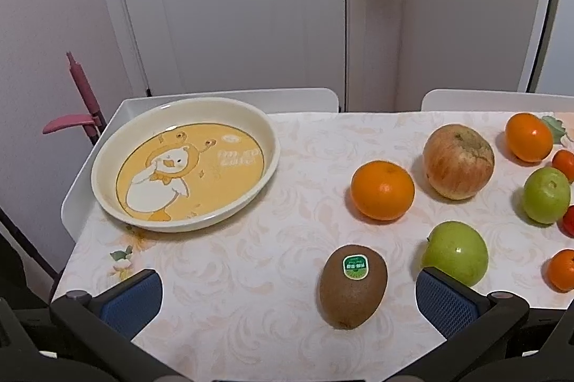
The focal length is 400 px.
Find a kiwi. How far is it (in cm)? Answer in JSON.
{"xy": [353, 287], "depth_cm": 27.9}
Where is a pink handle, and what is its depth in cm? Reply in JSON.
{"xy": [75, 118], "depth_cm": 60.8}
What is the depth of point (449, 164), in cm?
34.2
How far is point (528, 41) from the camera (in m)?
0.47
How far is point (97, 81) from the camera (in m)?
1.20
